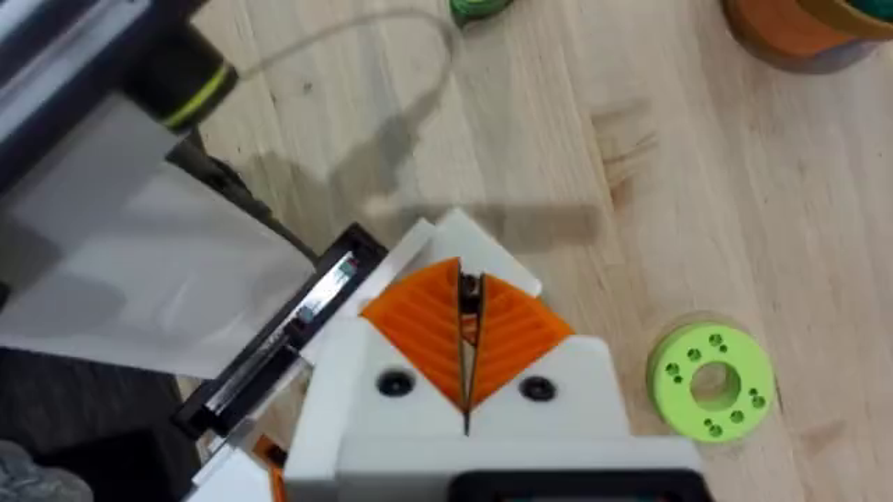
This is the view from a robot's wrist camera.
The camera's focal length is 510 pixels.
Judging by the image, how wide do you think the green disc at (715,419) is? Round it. Around 9 cm.
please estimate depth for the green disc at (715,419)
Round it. Around 38 cm.
